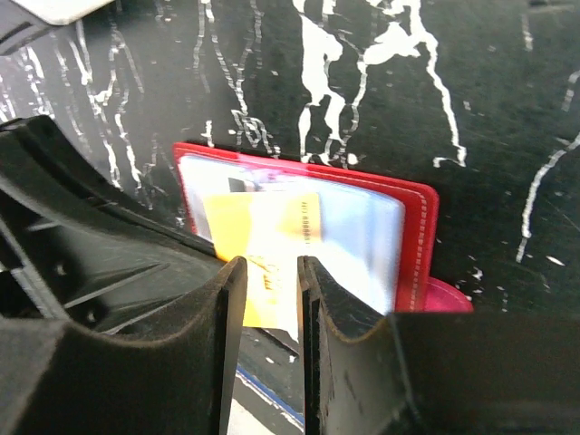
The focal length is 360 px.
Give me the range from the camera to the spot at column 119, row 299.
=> around 0.175 meters
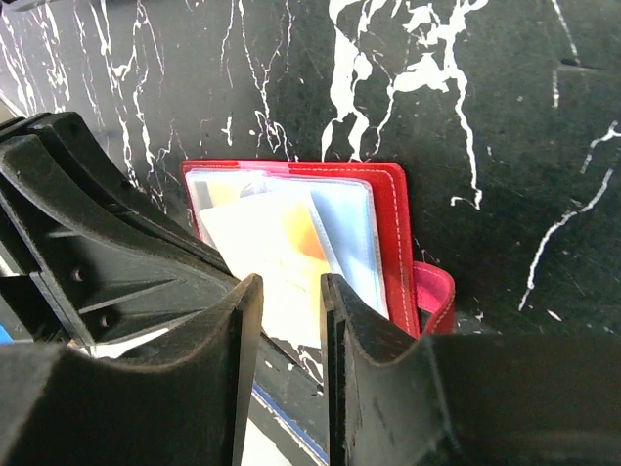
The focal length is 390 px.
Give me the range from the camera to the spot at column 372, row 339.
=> around 0.080 meters
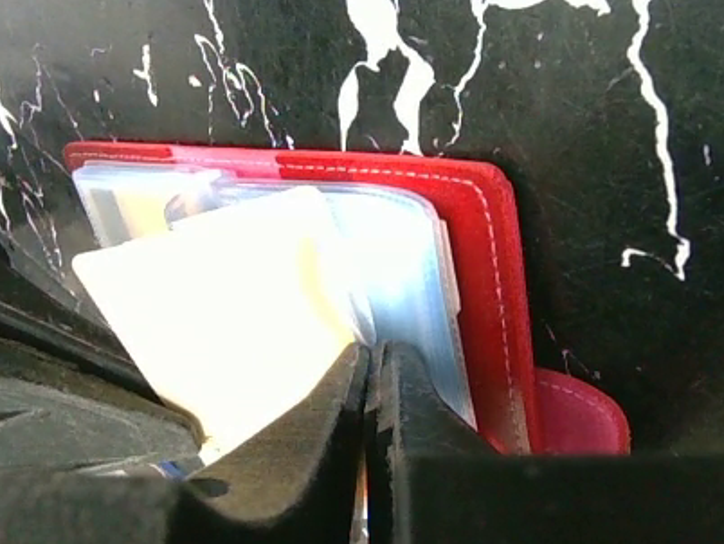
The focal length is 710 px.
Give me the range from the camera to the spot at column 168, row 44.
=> around 0.165 meters
